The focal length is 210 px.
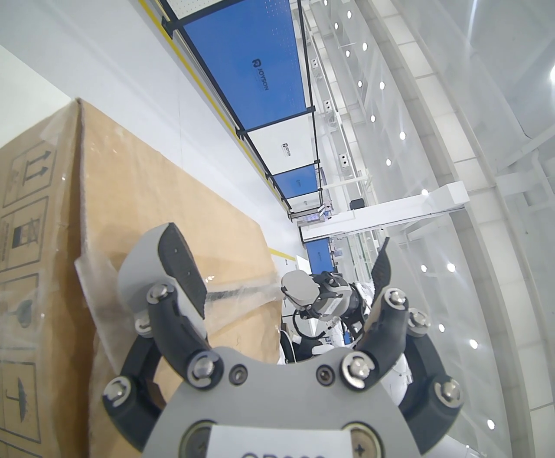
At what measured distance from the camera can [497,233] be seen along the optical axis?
4.642m

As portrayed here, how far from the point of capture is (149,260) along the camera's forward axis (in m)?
0.077

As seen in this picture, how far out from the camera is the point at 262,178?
4.221 meters

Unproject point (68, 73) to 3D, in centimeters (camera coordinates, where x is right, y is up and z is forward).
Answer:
(-95.5, 69.0, 82.1)

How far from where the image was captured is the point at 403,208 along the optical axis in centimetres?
650.8

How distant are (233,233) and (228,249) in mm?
34

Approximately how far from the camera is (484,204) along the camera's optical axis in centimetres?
483.5

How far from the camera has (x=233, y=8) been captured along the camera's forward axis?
1.642 meters

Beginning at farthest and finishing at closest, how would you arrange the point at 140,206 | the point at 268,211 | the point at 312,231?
1. the point at 312,231
2. the point at 268,211
3. the point at 140,206

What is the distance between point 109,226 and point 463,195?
6.723m

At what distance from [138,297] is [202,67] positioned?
2.779 m

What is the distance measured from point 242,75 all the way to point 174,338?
2.849m

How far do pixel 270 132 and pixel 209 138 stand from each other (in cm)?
133.5

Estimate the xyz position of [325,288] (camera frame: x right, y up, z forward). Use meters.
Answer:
(0.064, -0.088, 0.309)

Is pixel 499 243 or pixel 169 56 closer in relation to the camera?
pixel 169 56

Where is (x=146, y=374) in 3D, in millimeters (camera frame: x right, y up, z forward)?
(-46, -49, 67)

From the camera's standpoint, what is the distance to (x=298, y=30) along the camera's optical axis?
2074mm

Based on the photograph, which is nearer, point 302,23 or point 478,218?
point 302,23

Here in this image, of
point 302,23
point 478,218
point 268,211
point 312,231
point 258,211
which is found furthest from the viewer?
point 312,231

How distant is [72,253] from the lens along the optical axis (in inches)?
3.58

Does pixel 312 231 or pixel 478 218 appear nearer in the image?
pixel 478 218

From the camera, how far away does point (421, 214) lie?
6186 millimetres

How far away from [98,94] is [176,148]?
59.3 cm
